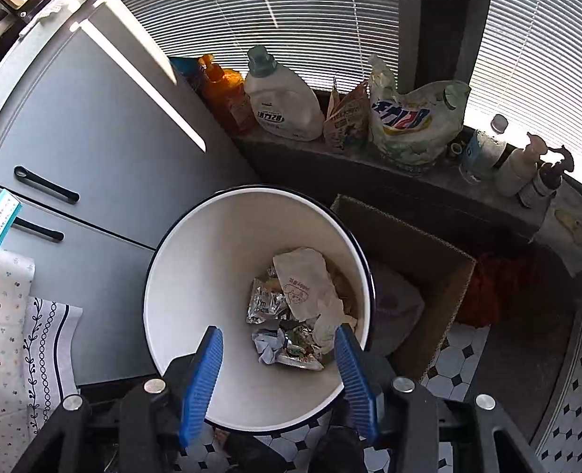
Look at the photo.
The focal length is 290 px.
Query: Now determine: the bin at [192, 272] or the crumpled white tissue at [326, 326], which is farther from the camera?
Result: the crumpled white tissue
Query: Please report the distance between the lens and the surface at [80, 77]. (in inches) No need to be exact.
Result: ~11 in
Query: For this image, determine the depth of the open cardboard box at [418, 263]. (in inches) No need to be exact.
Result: ~23 in
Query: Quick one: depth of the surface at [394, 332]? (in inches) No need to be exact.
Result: ~26 in
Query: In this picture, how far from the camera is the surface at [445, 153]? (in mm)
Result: ~544 mm
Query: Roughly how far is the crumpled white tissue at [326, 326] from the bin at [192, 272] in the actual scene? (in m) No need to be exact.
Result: ~0.22 m
